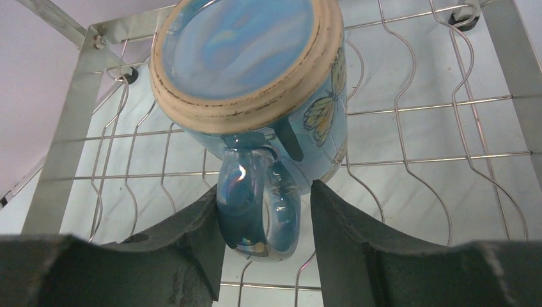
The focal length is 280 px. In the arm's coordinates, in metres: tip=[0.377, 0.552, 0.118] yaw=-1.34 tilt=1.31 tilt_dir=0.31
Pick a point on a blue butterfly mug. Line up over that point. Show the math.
Blue butterfly mug: at (247, 67)
Where the gripper would land: (270, 184)
Gap right in the image ≈ 0.012 m (as if seen from straight overhead; perspective puts the point's pixel left of the landing spot)
Gap up in the image ≈ 0.024 m
Image right, in the arm's axes = (cos(yaw), sin(yaw)) = (cos(-1.34), sin(-1.34)) = (0.229, -0.973)
Image up, in the arm's axes = (-sin(yaw), cos(yaw)) = (0.973, 0.229)
Move = gap right × image right + gap up × image up = 0.012 × (0.229, -0.973) + 0.024 × (0.973, 0.229) = (0.026, -0.006) m
Target = tip + move = (0.377, 0.552) + (0.026, -0.006) = (0.403, 0.546) m
Distance to move = √(0.026² + (-0.006)²) = 0.027 m
Already lined up (within 0.02 m)? 0.027 ≥ 0.02, so no
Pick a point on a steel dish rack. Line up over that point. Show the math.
Steel dish rack: at (439, 173)
Where the gripper would land: (270, 184)
Gap right in the image ≈ 0.113 m
Gap up in the image ≈ 0.030 m
Image right, in the arm's axes = (cos(yaw), sin(yaw)) = (cos(-1.34), sin(-1.34)) = (0.229, -0.973)
Image up, in the arm's axes = (-sin(yaw), cos(yaw)) = (0.973, 0.229)
Move = gap right × image right + gap up × image up = 0.113 × (0.229, -0.973) + 0.030 × (0.973, 0.229) = (0.055, -0.103) m
Target = tip + move = (0.377, 0.552) + (0.055, -0.103) = (0.432, 0.449) m
Distance to move = √(0.055² + (-0.103)²) = 0.117 m
Already lined up (within 0.02 m)? 0.117 ≥ 0.02, so no
